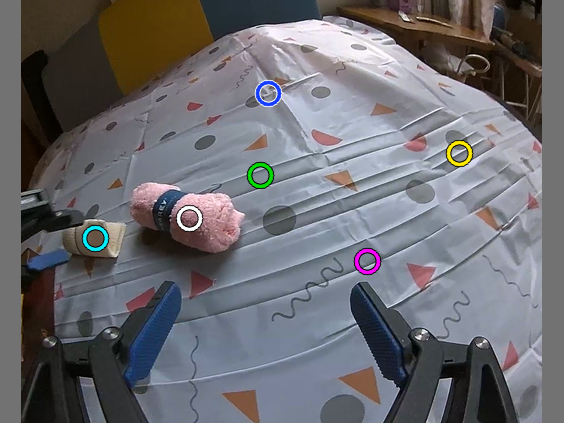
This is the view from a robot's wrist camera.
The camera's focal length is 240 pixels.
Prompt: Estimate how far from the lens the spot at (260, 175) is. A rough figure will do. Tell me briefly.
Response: 25 cm from the camera.

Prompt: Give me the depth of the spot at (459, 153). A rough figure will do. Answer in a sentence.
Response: It's 22 cm away.

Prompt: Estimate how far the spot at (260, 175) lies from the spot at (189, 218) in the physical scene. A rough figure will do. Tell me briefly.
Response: Looks like 9 cm.

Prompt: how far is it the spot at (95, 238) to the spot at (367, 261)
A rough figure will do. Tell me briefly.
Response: Around 28 cm, point to point.

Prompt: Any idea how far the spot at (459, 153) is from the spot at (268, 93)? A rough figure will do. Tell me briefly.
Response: roughly 28 cm

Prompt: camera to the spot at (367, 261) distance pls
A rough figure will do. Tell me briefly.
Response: Maybe 18 cm.

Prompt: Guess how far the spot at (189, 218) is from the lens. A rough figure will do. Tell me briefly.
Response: Close to 19 cm.

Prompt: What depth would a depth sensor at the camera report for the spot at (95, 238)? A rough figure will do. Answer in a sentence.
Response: Its depth is about 21 cm.

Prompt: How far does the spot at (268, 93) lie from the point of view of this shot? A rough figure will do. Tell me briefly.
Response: 34 cm or so.

